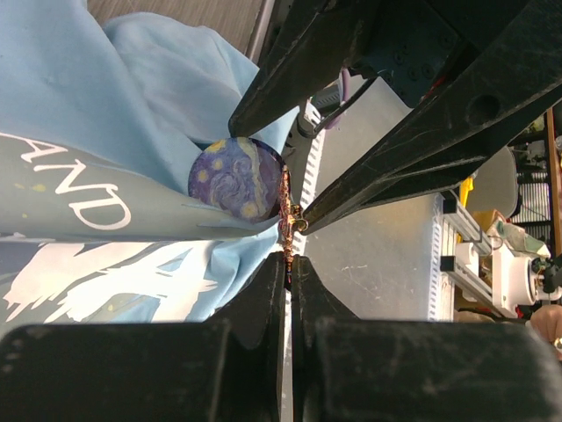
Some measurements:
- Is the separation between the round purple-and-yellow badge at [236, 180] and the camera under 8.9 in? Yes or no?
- yes
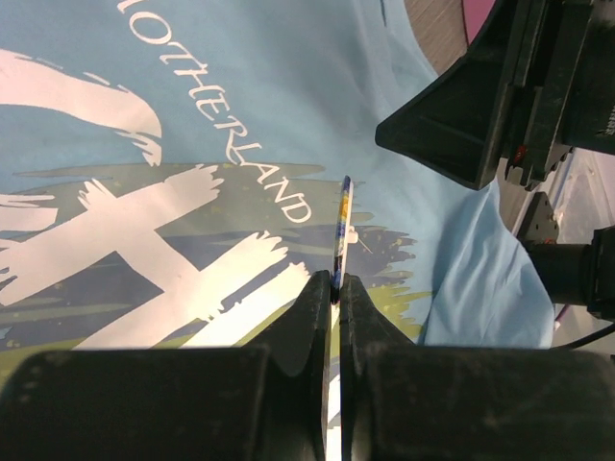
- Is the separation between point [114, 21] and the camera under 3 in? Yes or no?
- no
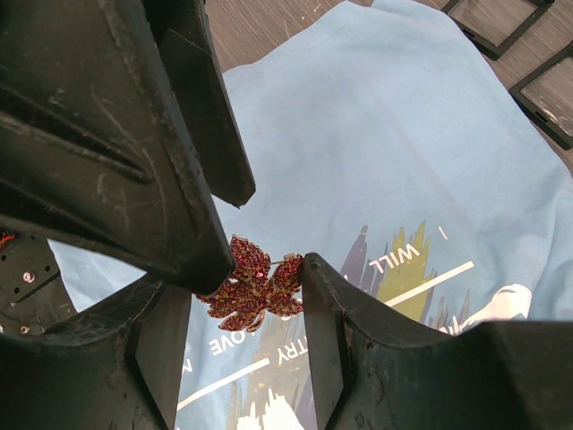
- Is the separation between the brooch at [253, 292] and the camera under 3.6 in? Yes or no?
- no
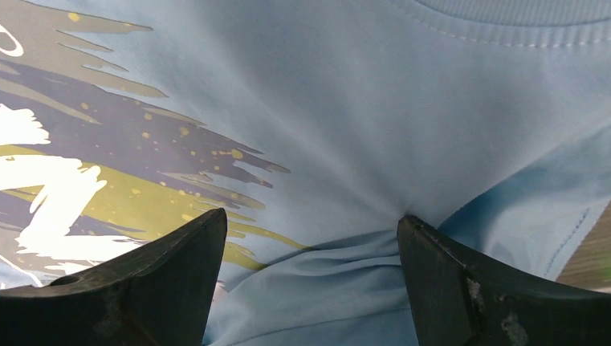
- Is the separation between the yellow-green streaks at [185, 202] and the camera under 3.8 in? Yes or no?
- no
